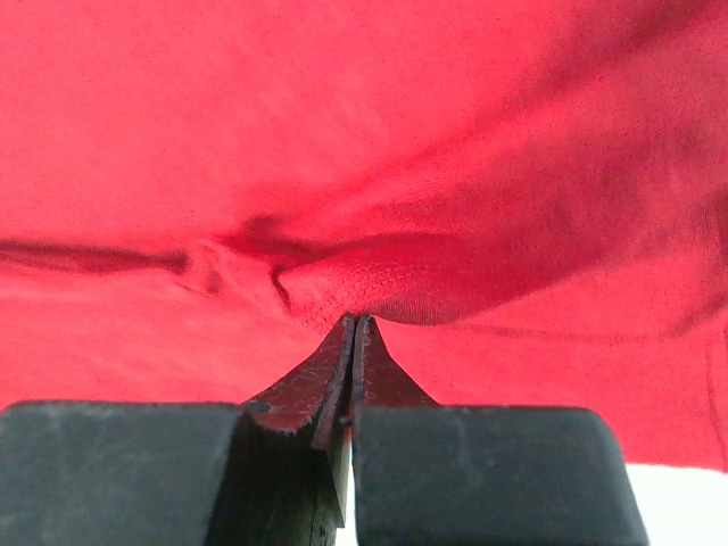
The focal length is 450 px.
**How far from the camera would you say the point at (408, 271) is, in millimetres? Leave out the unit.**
176

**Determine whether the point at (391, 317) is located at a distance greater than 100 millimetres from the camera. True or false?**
true

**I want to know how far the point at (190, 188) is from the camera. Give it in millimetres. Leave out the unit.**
181

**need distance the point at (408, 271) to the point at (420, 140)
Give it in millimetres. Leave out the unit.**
50

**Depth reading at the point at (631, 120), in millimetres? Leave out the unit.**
154

